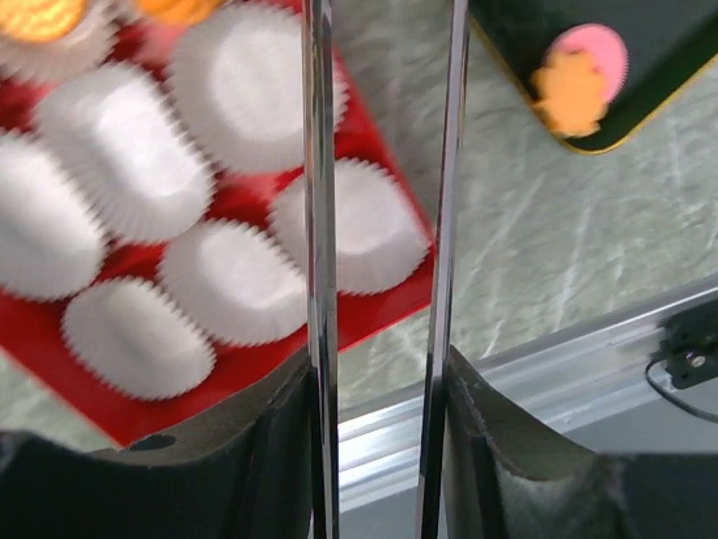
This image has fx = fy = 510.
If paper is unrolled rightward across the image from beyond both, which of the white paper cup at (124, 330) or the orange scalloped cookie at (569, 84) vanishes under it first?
the white paper cup
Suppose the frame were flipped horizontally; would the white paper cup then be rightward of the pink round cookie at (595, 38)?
yes
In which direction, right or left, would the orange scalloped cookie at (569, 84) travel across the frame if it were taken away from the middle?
right
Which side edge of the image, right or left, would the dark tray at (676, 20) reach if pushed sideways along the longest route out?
left
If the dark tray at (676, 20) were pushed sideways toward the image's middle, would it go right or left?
left
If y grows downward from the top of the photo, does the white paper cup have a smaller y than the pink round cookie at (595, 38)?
no
